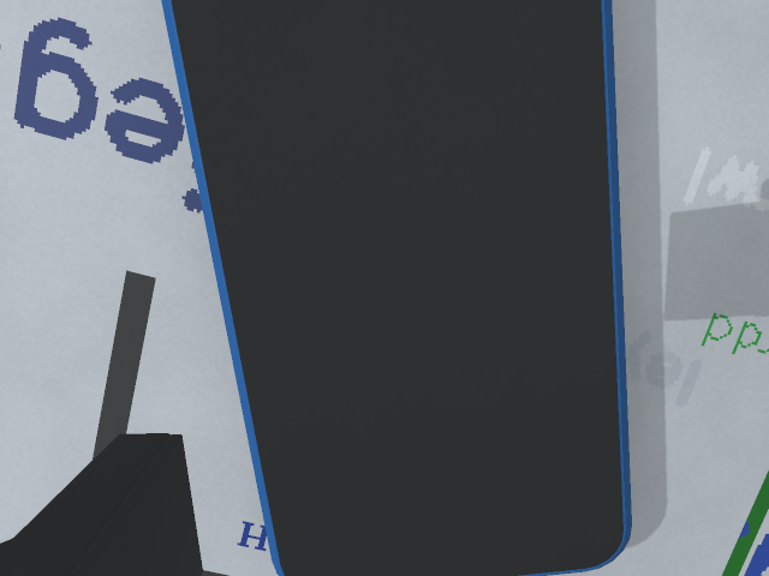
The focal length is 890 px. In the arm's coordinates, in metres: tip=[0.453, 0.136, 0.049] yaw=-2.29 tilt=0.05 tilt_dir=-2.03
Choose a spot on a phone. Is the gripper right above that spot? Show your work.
Phone: pixel (418, 276)
Going straight down, the gripper lands at: (490, 325)
Gap right in the image: about -0.012 m
Gap up in the image: about 0.009 m
Image right, in the arm's axes = (cos(yaw), sin(yaw)) = (cos(-2.29), sin(-2.29)) = (-0.659, -0.752)
Image up, in the arm's axes = (-sin(yaw), cos(yaw)) = (0.752, -0.659)
Move = gap right * image right + gap up * image up = -0.012 * (-0.659, -0.752) + 0.009 * (0.752, -0.659) = (0.015, 0.003) m
Target = tip + move = (0.453, 0.136) + (0.015, 0.003) = (0.468, 0.139) m
Distance to move = sqrt(0.015^2 + 0.003^2) = 0.015 m
Lined up (within 0.02 m)? 0.015 < 0.02, so yes
